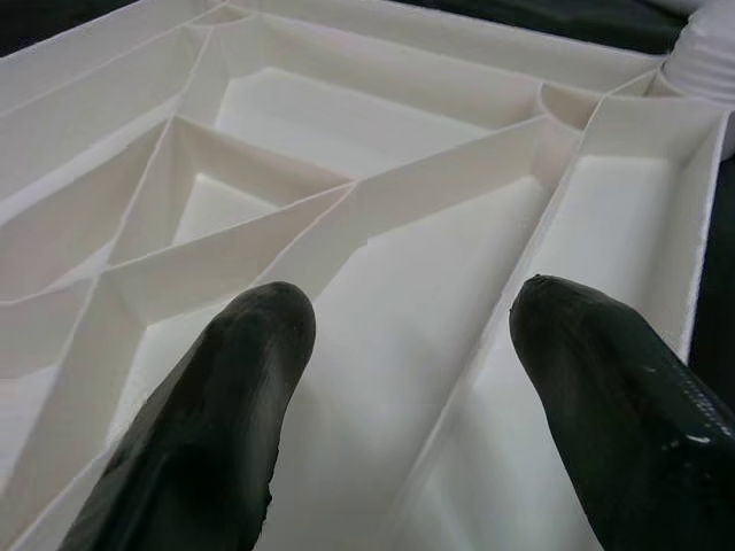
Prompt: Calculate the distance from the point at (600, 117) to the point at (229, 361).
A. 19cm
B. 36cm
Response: A

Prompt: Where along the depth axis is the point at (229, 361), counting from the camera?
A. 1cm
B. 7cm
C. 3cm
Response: B

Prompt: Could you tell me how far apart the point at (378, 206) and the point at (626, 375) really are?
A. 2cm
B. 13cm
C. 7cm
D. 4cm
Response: B

